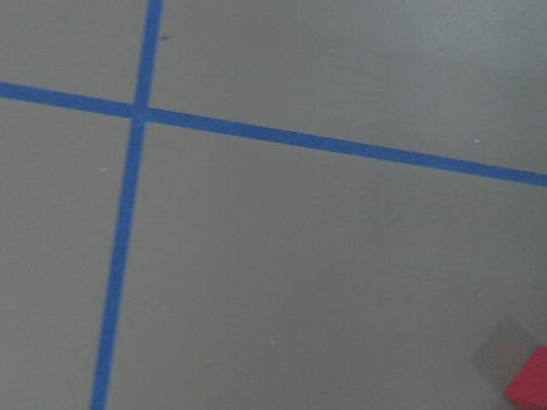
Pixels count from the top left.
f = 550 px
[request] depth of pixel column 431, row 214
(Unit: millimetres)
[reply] About 423mm
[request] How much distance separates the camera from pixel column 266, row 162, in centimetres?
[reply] About 39.3cm
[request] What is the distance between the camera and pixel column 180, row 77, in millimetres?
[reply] About 383mm
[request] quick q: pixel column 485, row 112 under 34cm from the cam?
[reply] No
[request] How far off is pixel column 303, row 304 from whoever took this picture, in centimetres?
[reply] About 38.9cm
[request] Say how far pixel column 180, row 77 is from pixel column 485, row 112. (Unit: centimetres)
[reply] About 23.8cm
